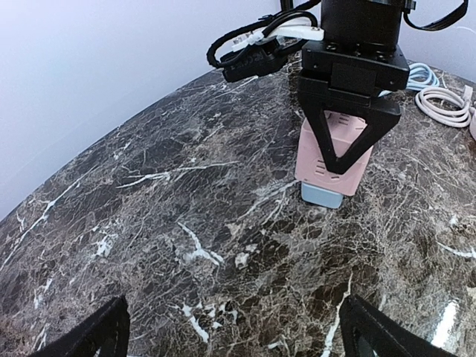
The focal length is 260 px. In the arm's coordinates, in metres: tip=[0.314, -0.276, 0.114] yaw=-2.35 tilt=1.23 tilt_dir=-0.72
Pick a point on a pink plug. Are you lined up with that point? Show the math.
Pink plug: at (312, 166)
Spot straight below the gripper: (260, 348)
Gap right in the image ≈ 0.060 m
Gap up in the image ≈ 0.133 m
Image right, in the arm's axes = (cos(yaw), sin(yaw)) = (cos(-2.35), sin(-2.35)) = (-0.703, -0.711)
Image up, in the arm's axes = (-sin(yaw), cos(yaw)) = (0.711, -0.703)
Move = gap right × image right + gap up × image up = 0.060 × (-0.703, -0.711) + 0.133 × (0.711, -0.703) = (0.052, -0.136) m
Target = tip + move = (0.314, -0.276) + (0.052, -0.136) = (0.366, -0.412) m
Distance to move = √(0.052² + (-0.136)²) = 0.146 m
Lined up (within 0.02 m)? 0.146 ≥ 0.02, so no
